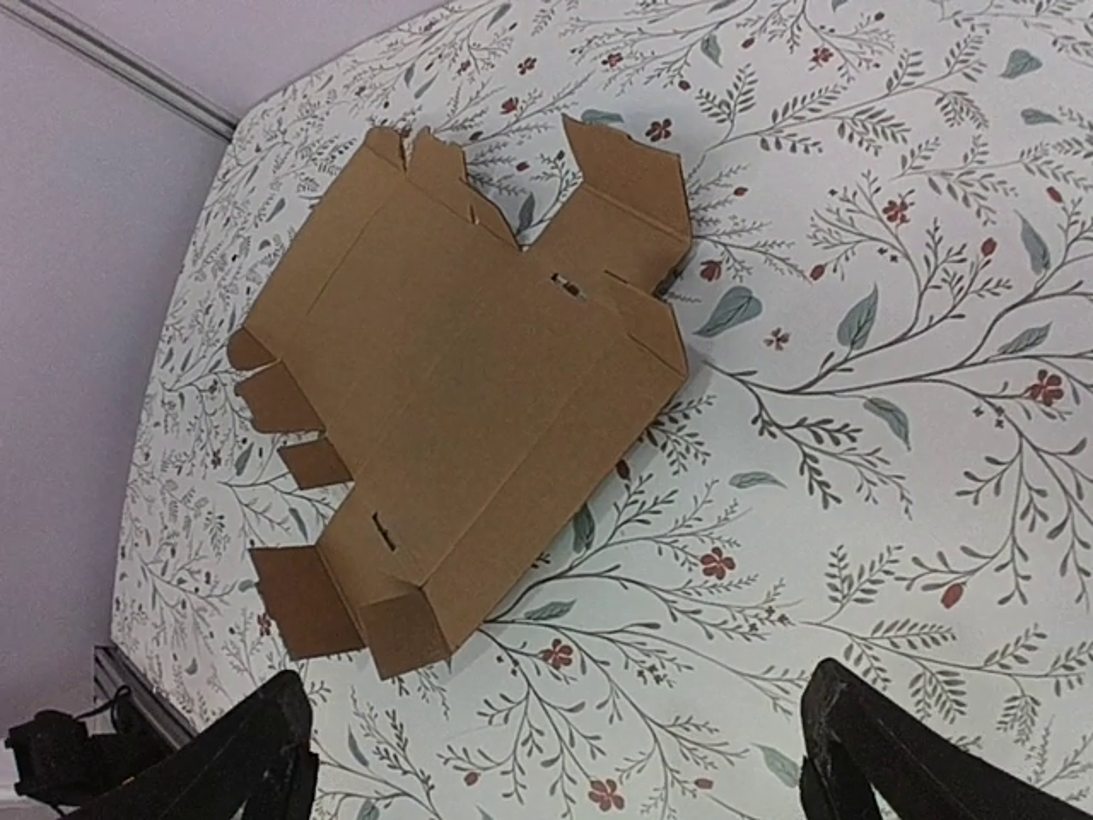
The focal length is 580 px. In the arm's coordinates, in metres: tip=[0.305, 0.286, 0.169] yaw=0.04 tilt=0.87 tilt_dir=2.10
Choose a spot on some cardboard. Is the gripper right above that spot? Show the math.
Cardboard: pixel (475, 376)
Where the gripper would land: (741, 628)
Offset right in the picture ≈ -0.134 m
Offset up in the picture ≈ 0.137 m
Picture right, in the arm's axes = (cos(yaw), sin(yaw)) = (cos(0.04), sin(0.04)) = (0.999, 0.040)
Picture up, in the arm's axes = (-sin(yaw), cos(yaw)) = (-0.040, 0.999)
Move = offset right × picture right + offset up × picture up = -0.134 × (0.999, 0.040) + 0.137 × (-0.040, 0.999) = (-0.139, 0.132) m
Target = tip + move = (0.305, 0.286) + (-0.139, 0.132) = (0.166, 0.418) m
Length of the move = √((-0.139)² + 0.132²) = 0.192 m
Lined up (within 0.02 m)? 0.192 ≥ 0.02, so no
